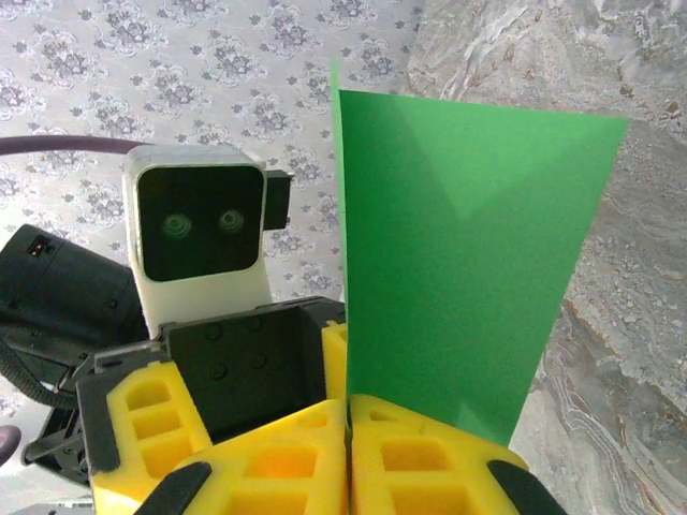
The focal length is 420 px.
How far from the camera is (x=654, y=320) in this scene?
203 mm

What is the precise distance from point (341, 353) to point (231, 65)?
20.86 inches

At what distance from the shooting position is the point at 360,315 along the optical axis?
3.78 inches

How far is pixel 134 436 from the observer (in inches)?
3.85

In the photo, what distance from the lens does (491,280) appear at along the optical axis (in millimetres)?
94

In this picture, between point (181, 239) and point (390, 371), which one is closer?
point (390, 371)

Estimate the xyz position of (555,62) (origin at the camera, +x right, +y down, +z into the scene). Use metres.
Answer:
(0.152, -0.141, 0.300)

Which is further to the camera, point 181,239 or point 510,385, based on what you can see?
point 181,239

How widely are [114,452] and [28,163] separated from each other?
1.940 ft

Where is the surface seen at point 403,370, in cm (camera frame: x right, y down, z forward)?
(1.4, 2.7, 10.1)

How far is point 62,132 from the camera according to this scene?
538mm

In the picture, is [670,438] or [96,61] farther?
[96,61]

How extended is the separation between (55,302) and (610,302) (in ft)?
0.91

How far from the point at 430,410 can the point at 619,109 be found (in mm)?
232

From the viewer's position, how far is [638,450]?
0.20 metres

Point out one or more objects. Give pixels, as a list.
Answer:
- sheet (461, 246)

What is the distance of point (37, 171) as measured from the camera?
21.24 inches

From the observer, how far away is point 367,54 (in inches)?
23.18
